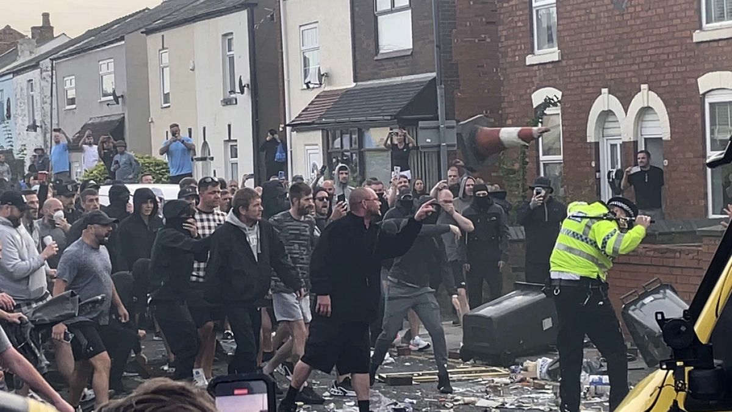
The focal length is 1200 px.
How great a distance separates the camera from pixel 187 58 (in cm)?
3334

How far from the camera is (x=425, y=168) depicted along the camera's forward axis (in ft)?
74.8

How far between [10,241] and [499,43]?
1375cm

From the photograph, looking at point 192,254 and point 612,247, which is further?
point 192,254

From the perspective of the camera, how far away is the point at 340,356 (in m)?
9.89

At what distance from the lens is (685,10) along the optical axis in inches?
704

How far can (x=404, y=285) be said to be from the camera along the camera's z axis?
1184 centimetres

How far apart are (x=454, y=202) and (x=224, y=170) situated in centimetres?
1690

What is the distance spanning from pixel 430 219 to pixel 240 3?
17.0m

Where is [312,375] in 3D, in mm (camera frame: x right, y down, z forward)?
(-576, 1804, 12844)

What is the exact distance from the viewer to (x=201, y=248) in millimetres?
10844

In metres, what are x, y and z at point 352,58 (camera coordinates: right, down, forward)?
(-0.29, -3.11, 25.44)

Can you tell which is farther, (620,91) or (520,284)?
(620,91)

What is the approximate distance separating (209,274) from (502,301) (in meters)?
3.92

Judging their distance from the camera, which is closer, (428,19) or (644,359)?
(644,359)

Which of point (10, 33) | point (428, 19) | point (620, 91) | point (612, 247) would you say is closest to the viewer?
point (612, 247)

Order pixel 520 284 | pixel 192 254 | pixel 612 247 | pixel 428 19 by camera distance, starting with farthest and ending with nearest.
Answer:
pixel 428 19 > pixel 520 284 > pixel 192 254 > pixel 612 247

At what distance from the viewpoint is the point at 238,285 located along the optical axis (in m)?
10.7

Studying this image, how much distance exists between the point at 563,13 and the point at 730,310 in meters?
16.9

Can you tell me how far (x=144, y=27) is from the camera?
119 feet

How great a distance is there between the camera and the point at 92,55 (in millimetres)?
40500

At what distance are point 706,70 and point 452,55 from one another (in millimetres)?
6065

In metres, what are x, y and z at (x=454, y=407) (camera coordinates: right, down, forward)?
(0.80, 1.81, 10.82)
